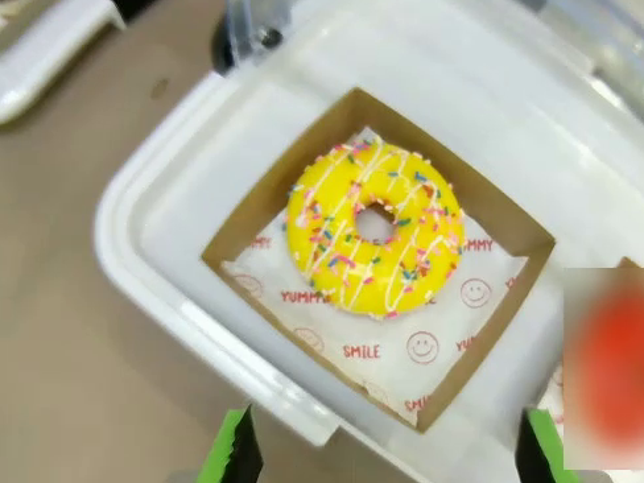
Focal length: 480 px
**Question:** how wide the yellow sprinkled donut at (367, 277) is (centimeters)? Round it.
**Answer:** That'd be about 9 cm.

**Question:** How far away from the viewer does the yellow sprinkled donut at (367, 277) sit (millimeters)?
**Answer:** I'd say 227 mm.

